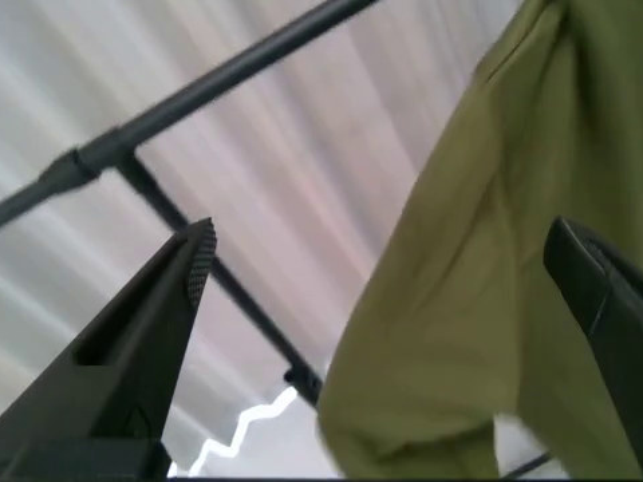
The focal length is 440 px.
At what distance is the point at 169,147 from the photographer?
106.8 cm

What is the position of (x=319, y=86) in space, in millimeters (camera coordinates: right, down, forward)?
(-2, -383, 1071)

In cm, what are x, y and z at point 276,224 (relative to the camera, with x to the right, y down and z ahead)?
(-12.3, -4.7, 122.9)

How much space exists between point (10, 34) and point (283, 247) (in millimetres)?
768

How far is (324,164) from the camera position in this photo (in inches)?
46.02

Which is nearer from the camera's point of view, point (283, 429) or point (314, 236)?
point (314, 236)

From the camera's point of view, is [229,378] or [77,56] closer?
[77,56]

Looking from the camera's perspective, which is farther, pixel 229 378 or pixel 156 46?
pixel 229 378

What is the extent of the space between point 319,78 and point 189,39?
305mm

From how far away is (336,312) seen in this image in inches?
56.02

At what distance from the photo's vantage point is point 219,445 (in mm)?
1548

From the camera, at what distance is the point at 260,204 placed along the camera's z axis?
3.907 feet

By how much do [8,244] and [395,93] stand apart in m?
1.028

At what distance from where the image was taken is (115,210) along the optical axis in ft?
3.599

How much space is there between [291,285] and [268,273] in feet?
0.279

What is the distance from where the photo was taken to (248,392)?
1511mm

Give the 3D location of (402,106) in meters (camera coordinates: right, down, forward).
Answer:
(0.215, -0.353, 1.124)

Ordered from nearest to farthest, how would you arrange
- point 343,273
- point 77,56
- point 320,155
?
point 77,56 < point 320,155 < point 343,273

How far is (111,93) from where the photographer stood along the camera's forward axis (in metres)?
0.976

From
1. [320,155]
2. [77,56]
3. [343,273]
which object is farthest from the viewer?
[343,273]

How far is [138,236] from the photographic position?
1141mm

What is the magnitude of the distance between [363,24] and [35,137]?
78.2cm

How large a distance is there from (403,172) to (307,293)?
480 mm
